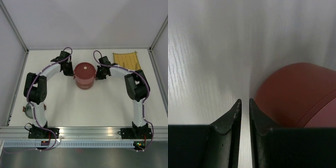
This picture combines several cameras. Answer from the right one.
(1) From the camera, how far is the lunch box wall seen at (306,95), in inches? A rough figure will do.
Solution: About 6 in
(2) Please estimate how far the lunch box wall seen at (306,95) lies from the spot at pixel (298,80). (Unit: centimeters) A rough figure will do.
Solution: About 3 cm
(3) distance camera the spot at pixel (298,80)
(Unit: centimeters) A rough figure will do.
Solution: About 16 cm
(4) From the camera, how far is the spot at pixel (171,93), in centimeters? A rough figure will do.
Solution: About 16 cm
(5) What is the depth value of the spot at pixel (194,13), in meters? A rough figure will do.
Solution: About 0.14 m
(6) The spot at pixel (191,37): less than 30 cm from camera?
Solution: Yes
